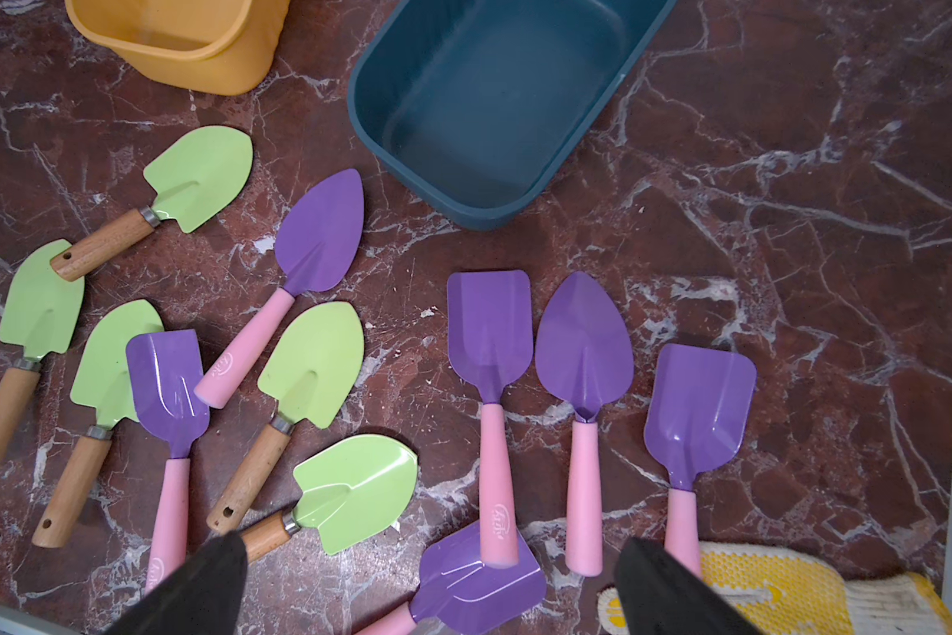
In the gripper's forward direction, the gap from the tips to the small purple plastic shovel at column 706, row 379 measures 18.6 centimetres.
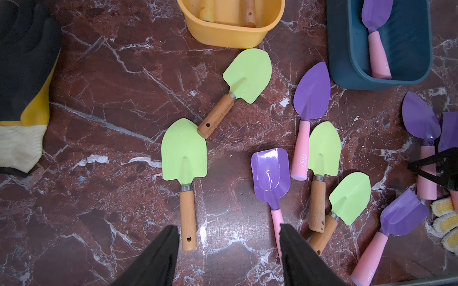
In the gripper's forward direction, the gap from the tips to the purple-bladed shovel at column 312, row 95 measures 25.5 centimetres.
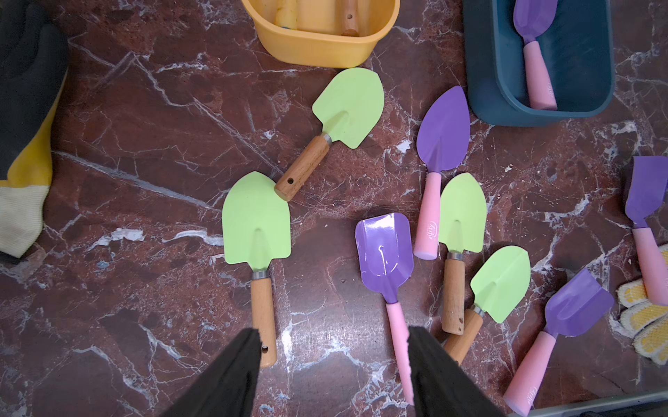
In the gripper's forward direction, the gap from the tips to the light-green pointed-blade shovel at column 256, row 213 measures 17.6 centimetres.
